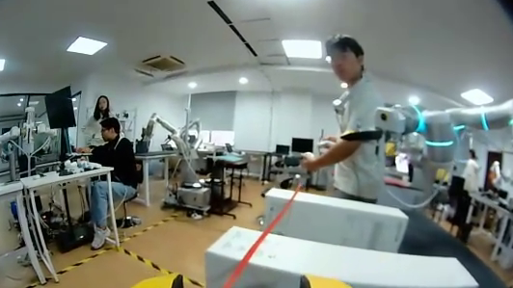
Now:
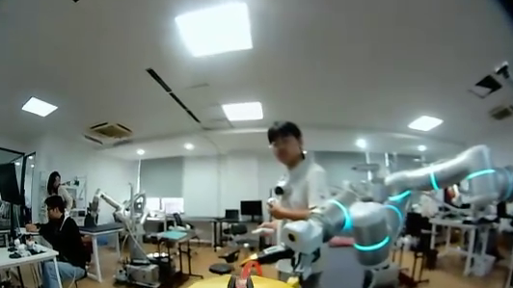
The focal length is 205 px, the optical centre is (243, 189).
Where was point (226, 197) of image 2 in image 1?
[277, 134]
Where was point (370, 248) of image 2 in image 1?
[440, 144]
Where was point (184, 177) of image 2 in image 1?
[236, 112]
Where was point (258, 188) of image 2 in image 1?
[311, 127]
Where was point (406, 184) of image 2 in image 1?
[461, 119]
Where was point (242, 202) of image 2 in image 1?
[294, 139]
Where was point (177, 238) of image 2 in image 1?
[234, 160]
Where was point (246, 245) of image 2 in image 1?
[297, 176]
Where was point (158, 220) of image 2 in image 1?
[207, 151]
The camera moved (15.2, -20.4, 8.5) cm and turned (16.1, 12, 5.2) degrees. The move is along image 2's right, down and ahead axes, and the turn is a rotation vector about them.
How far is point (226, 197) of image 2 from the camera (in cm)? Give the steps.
Match in image 1: (277, 134)
Lens distortion: small
With the camera's turn undone = (277, 134) rotated by (-16.1, -12, -5.2) degrees = (231, 192)
Parallax in x = 231 - 226 = 5 px, too small to triangulate
Estimated depth ≈ 517.3 cm
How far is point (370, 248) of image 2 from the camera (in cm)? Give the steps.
Match in image 1: (440, 144)
Lens distortion: too large to triangulate
Estimated depth ≈ 43.6 cm
